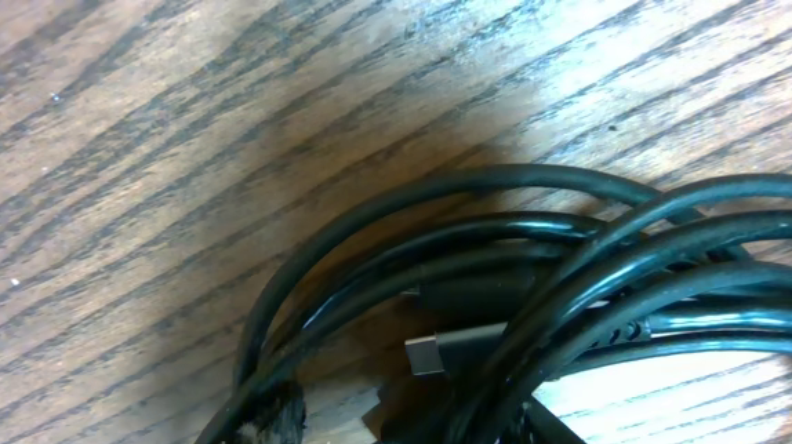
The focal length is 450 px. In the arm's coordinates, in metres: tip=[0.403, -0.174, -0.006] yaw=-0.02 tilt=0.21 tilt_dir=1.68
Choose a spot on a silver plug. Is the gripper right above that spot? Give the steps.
Silver plug: at (440, 350)
Where the gripper would land: (402, 407)
Error right in the picture ≈ 0.007 m
Error up in the picture ≈ 0.015 m
Picture right, in the arm's axes = (cos(yaw), sin(yaw)) = (cos(-0.02), sin(-0.02)) = (1.000, -0.020)
Picture up, in the arm's axes = (-sin(yaw), cos(yaw)) = (0.020, 1.000)
Move = error right × picture right + error up × picture up = 0.007 × (1.000, -0.020) + 0.015 × (0.020, 1.000) = (0.007, 0.015) m
Target = tip + move = (0.403, -0.174) + (0.007, 0.015) = (0.410, -0.159) m
Length of the move = √(0.007² + 0.015²) = 0.017 m
Lined up (within 0.02 m)? 0.017 < 0.02, so yes
